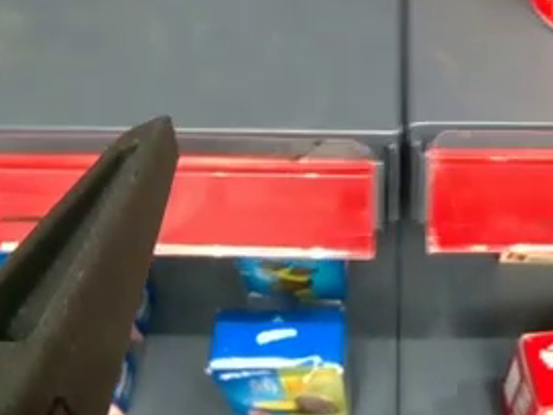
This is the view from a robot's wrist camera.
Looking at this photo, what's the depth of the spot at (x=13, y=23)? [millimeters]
294mm
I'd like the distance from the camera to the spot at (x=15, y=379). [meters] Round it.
0.08m
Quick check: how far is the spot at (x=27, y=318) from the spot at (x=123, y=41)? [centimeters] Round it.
21cm
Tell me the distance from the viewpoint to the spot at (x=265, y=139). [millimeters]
236mm
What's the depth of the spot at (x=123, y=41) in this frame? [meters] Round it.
0.28m
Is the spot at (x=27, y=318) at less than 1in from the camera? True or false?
false
